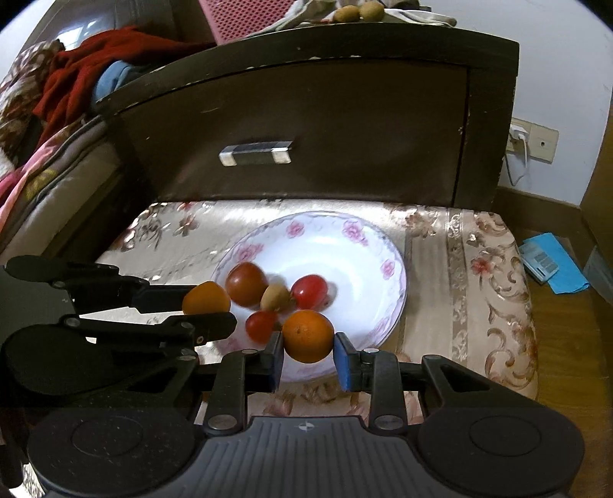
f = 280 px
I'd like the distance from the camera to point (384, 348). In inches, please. 8.7 inches
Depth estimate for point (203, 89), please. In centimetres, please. 25.7 centimetres
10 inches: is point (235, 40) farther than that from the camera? yes
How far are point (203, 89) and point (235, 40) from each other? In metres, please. 0.237 metres
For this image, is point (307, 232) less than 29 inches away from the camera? yes
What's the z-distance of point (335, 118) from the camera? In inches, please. 10.0 inches
